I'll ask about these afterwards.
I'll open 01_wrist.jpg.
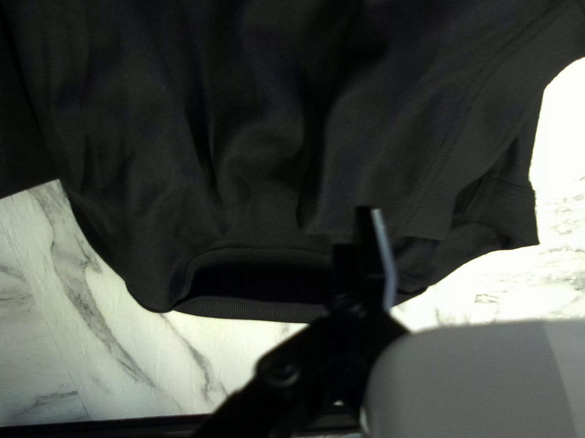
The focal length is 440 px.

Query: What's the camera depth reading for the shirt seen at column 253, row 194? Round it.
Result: 25 cm
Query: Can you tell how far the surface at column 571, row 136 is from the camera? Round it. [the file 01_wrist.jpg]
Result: 25 cm
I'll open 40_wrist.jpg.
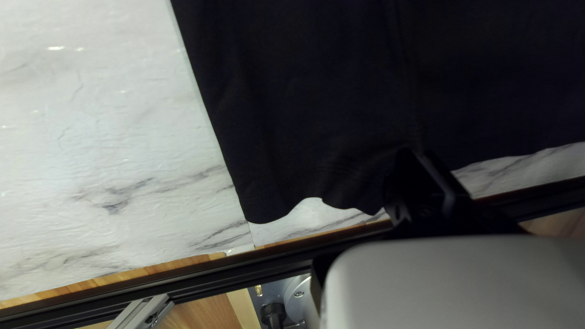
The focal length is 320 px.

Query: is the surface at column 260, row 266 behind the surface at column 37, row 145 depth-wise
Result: yes
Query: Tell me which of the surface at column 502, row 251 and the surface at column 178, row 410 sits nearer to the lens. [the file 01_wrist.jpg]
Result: the surface at column 502, row 251
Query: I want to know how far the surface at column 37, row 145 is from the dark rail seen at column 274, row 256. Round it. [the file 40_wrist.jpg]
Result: 18 cm
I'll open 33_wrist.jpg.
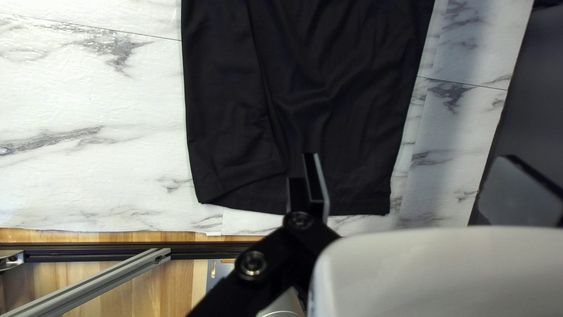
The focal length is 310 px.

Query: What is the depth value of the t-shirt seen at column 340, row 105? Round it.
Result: 47 cm
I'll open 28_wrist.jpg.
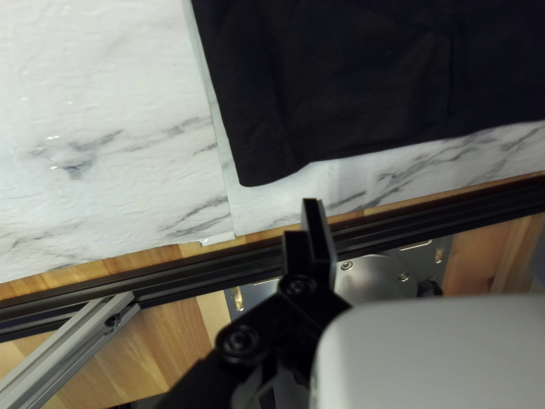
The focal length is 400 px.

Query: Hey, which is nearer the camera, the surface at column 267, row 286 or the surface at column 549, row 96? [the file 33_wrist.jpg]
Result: the surface at column 267, row 286
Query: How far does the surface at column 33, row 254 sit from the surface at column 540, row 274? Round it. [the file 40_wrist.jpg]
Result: 27 cm
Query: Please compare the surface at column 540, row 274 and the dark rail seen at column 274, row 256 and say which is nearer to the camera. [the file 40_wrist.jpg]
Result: the surface at column 540, row 274
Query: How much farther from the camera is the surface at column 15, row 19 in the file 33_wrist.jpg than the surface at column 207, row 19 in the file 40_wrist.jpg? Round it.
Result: 22 cm
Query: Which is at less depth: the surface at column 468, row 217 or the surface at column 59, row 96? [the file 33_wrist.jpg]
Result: the surface at column 59, row 96
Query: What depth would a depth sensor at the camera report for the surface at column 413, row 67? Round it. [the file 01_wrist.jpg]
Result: 21 cm
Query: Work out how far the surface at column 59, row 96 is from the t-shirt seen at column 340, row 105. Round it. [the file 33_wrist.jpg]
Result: 38 cm
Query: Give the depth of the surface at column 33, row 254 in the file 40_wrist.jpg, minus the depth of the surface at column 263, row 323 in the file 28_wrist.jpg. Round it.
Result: 11 cm
